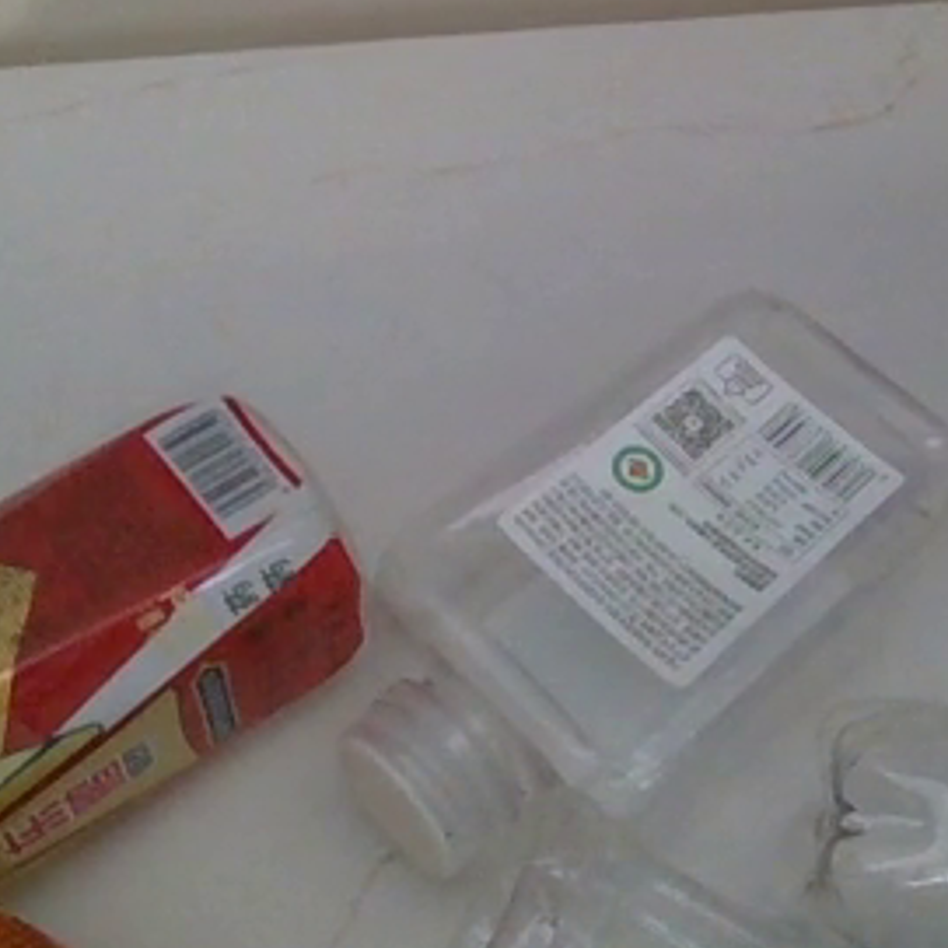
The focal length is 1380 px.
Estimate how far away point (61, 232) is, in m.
0.423
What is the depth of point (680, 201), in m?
0.466
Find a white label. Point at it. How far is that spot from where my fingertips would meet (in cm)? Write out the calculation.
Where the fingertips would meet: at (658, 867), depth ≈ 9.4 cm
White label: at (690, 515), depth ≈ 32.9 cm
Ahead = object depth − fingertip depth = 32.9 − 9.4 = 23.5 cm
Right of the fingertips ≈ 1.2 cm
Down from the fingertips ≈ 0.4 cm
Straight-line distance = √(ahead² + right² + down²) = √(23.5² + 1.2² + 0.4²) = 23.5 cm
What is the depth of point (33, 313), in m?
0.403
